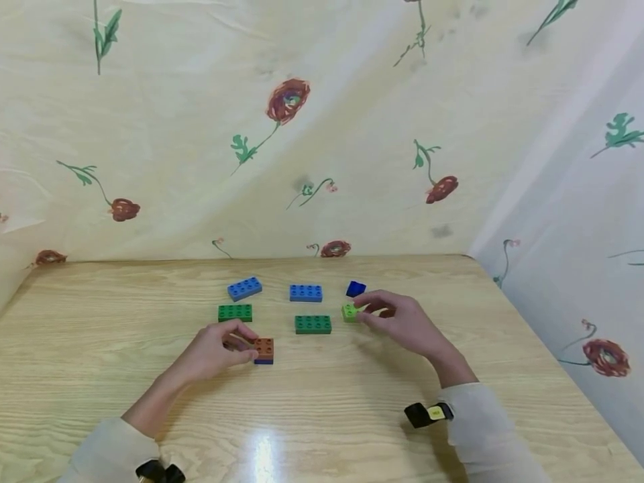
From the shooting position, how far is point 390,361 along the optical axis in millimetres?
562

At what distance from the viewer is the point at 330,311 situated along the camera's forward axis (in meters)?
0.623

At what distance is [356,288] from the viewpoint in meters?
0.661

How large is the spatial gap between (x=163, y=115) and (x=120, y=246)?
352 mm

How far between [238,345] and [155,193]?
0.331 meters

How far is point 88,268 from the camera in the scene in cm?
63.1

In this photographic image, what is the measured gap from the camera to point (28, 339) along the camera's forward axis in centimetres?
49.2

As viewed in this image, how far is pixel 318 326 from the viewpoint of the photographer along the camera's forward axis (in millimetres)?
581

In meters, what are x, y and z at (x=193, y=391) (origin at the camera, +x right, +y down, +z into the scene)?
(-0.199, 0.260, 0.472)

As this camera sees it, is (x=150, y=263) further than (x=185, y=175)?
Yes

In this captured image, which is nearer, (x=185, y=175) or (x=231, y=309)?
(x=185, y=175)

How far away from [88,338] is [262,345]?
0.321 m

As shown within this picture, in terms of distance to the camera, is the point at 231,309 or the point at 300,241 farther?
the point at 300,241

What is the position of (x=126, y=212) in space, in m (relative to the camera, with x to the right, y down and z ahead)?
(-0.370, -0.061, 0.555)

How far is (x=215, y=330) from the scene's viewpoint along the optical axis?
1.549ft

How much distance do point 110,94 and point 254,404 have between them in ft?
1.776

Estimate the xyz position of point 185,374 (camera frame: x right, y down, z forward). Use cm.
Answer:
(-18.1, 19.8, 40.3)

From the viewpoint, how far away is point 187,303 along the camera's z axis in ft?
1.966

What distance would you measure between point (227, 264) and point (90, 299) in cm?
28.7

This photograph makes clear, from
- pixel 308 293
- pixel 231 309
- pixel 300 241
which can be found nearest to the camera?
pixel 231 309

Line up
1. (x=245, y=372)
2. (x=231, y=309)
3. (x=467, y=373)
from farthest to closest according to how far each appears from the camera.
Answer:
1. (x=231, y=309)
2. (x=245, y=372)
3. (x=467, y=373)

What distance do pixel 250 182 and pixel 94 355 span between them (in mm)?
427

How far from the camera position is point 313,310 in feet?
2.032
